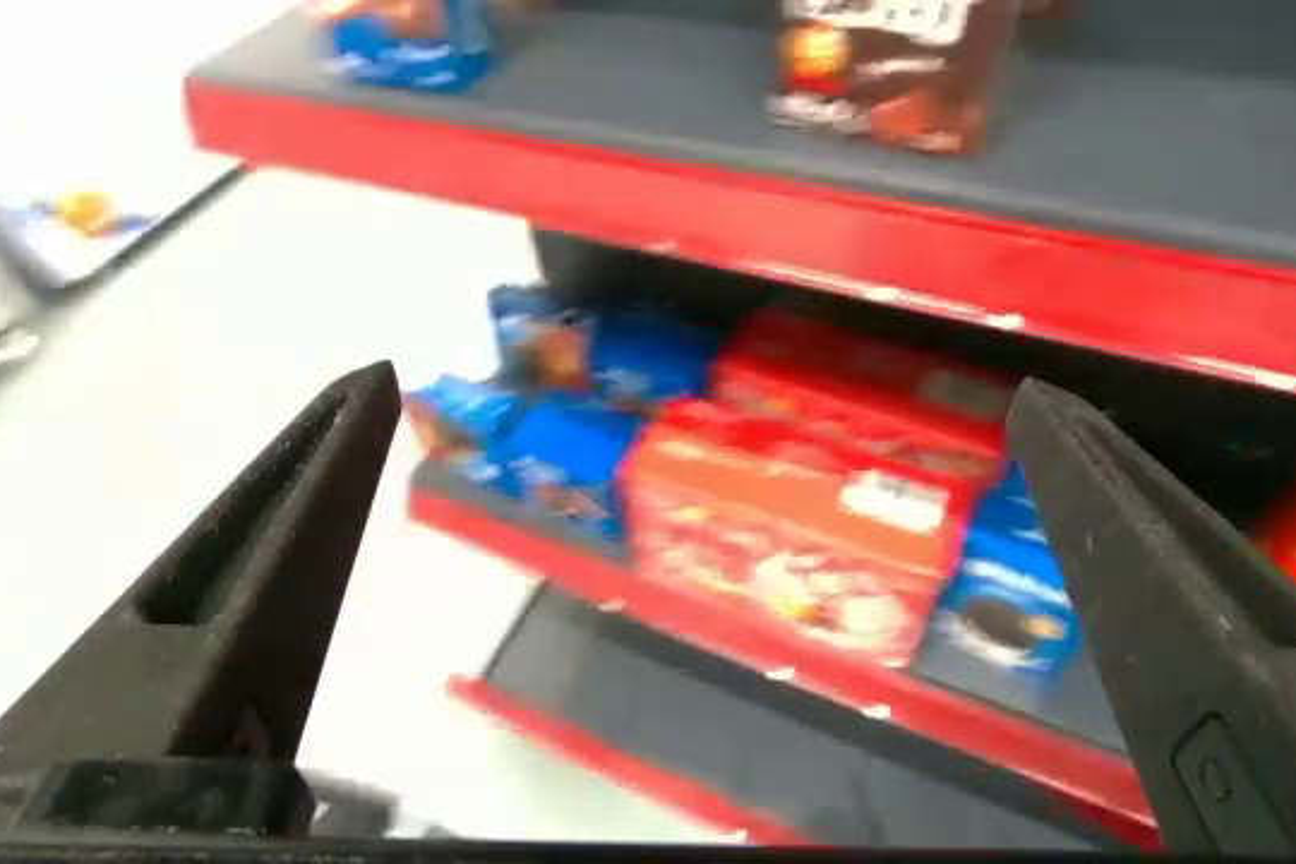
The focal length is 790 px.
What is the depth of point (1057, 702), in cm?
60.0
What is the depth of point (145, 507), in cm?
155.0
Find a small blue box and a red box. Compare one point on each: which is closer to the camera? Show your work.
Small blue box: at (409, 44), depth ≈ 40.5 cm
Red box: at (788, 524), depth ≈ 54.5 cm
Depths: 40.5 < 54.5
Answer: small blue box
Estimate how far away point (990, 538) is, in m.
0.540
